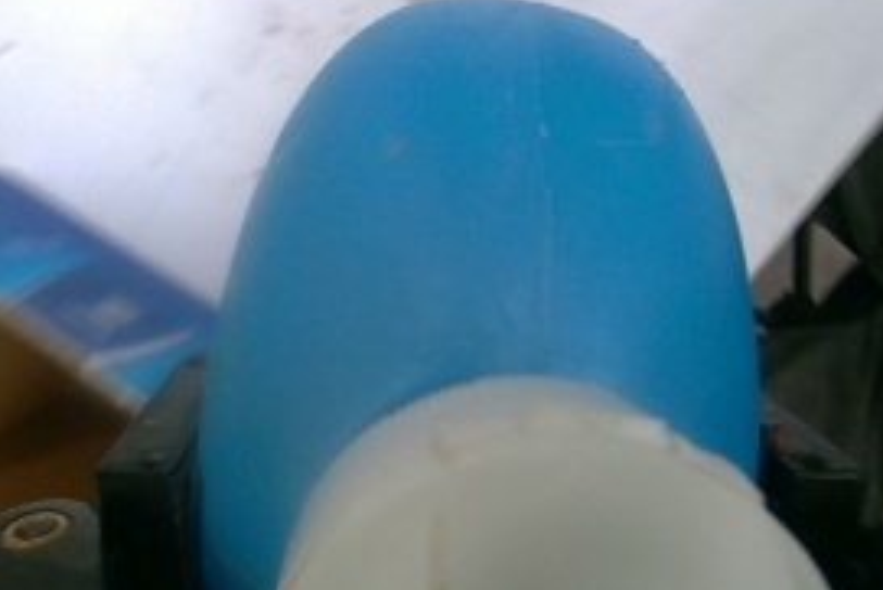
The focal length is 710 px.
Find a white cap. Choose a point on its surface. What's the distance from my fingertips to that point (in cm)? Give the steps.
Where the fingertips would meet: at (435, 393), depth ≈ 11.4 cm
White cap: at (549, 581), depth ≈ 5.9 cm
Ahead = object depth - fingertip depth = 5.9 - 11.4 = -5.5 cm
Right of the fingertips ≈ 0.5 cm
Down from the fingertips ≈ 1.2 cm
Straight-line distance = √(ahead² + right² + down²) = √((-5.5)² + 0.5² + 1.2²) = 5.7 cm
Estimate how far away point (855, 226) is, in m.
0.517
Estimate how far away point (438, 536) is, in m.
0.060
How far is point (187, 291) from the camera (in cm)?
40.5
